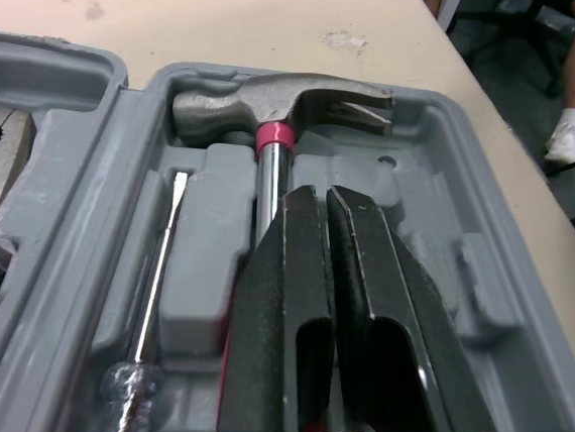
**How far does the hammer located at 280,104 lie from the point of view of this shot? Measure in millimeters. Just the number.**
128

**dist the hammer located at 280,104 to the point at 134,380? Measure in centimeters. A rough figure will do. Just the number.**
9

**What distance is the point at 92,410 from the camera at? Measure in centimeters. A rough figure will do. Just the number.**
8

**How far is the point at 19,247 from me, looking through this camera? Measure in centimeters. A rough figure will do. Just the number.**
9

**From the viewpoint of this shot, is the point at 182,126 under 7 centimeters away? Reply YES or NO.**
NO

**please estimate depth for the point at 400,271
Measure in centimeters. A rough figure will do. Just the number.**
7

